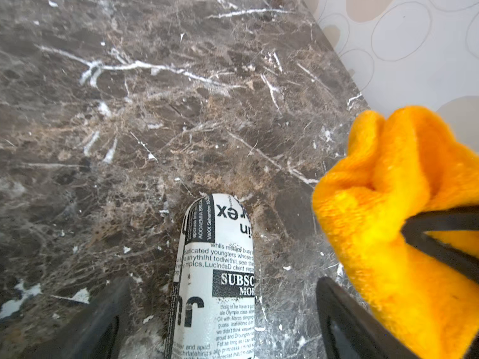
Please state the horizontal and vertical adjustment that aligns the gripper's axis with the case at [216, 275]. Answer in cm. Move 0.3 cm left and 4.1 cm down.
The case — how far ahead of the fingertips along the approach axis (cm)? 3.9 cm.
